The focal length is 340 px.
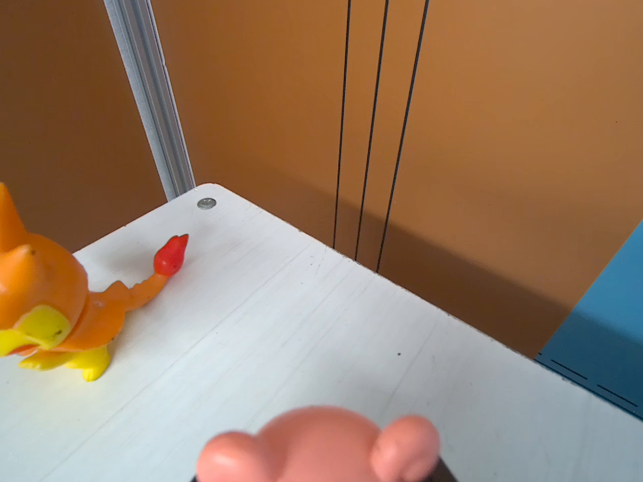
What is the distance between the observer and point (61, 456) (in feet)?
0.38

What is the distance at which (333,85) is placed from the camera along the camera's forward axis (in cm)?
36.4

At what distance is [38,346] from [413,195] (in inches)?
13.10

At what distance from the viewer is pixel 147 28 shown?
0.49m

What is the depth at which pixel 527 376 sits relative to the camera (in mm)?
142

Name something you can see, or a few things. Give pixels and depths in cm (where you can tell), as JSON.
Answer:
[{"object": "pink bear", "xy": [309, 443]}, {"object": "orange spiky creature", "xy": [10, 296], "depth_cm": 10.0}, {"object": "shelf", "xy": [269, 326], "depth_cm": 15.7}]

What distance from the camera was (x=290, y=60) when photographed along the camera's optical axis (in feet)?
1.25

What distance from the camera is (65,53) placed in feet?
1.47

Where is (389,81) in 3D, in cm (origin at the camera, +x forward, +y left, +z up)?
(32.6, -6.4, 14.0)

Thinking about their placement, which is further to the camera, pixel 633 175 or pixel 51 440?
pixel 633 175

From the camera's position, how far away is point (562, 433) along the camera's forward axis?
4.95 inches

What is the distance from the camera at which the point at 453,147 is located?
12.55 inches

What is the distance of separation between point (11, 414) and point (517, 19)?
0.35 m

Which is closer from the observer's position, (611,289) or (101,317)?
(101,317)

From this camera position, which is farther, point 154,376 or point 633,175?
point 633,175

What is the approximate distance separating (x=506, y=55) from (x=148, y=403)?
0.31m

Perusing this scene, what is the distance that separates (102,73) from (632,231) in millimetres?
634

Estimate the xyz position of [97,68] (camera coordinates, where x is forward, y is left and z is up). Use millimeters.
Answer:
(485, 312, 224)
